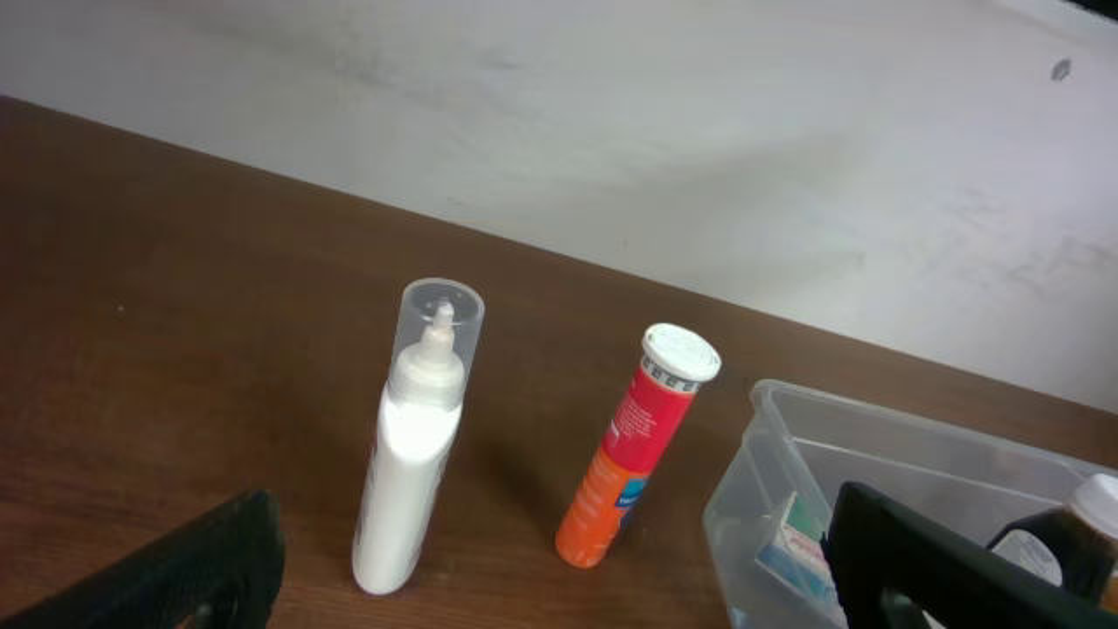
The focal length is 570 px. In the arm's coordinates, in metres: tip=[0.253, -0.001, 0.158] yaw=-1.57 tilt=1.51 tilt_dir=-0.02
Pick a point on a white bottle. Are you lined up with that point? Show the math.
White bottle: at (444, 308)
Spot straight below the gripper: below the picture
Error right in the picture ≈ -0.032 m
Error up in the picture ≈ 0.110 m
Picture right, in the arm's axes = (cos(yaw), sin(yaw)) = (cos(-1.57), sin(-1.57)) = (0.001, -1.000)
Picture up, in the arm's axes = (-sin(yaw), cos(yaw)) = (1.000, 0.001)
Move = error right × picture right + error up × picture up = -0.032 × (0.001, -1.000) + 0.110 × (1.000, 0.001) = (0.110, 0.032) m
Goal = tip + move = (0.253, -0.001) + (0.110, 0.032) = (0.363, 0.031) m
Length of the move = √(0.110² + 0.032²) = 0.115 m
Lined up (within 0.02 m)? 0.115 ≥ 0.02, so no
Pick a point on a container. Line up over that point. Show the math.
Container: at (825, 439)
Spot straight below the gripper: below the picture
Error right in the picture ≈ 0.192 m
Error up in the picture ≈ 0.183 m
Picture right, in the arm's axes = (cos(yaw), sin(yaw)) = (cos(-1.57), sin(-1.57)) = (0.001, -1.000)
Picture up, in the arm's axes = (-sin(yaw), cos(yaw)) = (1.000, 0.001)
Move = error right × picture right + error up × picture up = 0.192 × (0.001, -1.000) + 0.183 × (1.000, 0.001) = (0.183, -0.192) m
Goal = tip + move = (0.253, -0.001) + (0.183, -0.192) = (0.436, -0.193) m
Length of the move = √(0.183² + (-0.192)²) = 0.265 m
Lined up before moving (within 0.02 m)? 0.265 ≥ 0.02, so no
